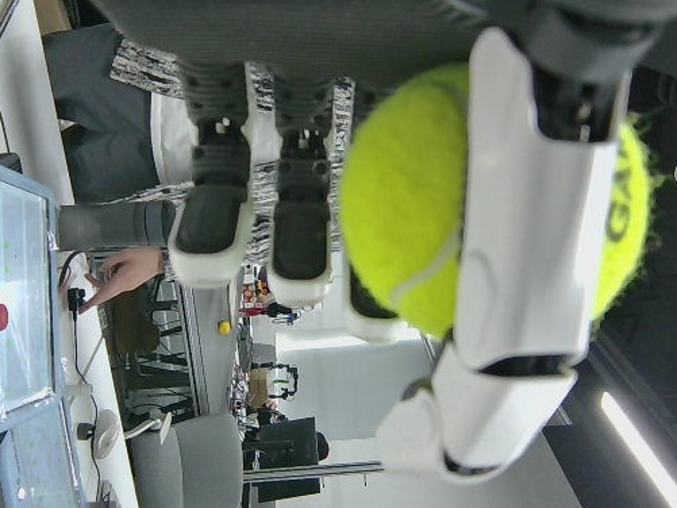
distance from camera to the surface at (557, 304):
8.8 centimetres
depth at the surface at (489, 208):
8.7 centimetres
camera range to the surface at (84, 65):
113.8 centimetres
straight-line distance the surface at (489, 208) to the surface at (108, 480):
137.6 centimetres
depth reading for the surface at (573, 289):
8.7 centimetres
